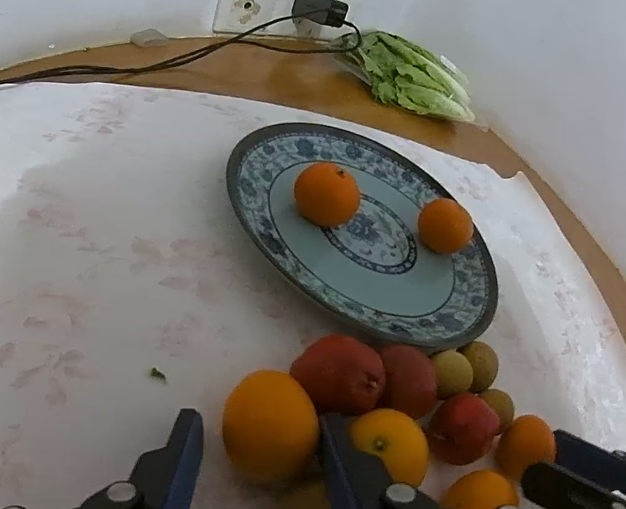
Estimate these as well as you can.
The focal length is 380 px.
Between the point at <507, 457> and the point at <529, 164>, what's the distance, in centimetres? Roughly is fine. Approx. 61 centimetres.
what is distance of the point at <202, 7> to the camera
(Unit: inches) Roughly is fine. Approx. 15 inches.
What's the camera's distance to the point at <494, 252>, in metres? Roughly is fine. Approx. 0.29 metres.
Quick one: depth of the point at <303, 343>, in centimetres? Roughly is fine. Approx. 16 centimetres.
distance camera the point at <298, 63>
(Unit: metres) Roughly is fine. Approx. 0.44 metres.
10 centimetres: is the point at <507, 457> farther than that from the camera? Yep.
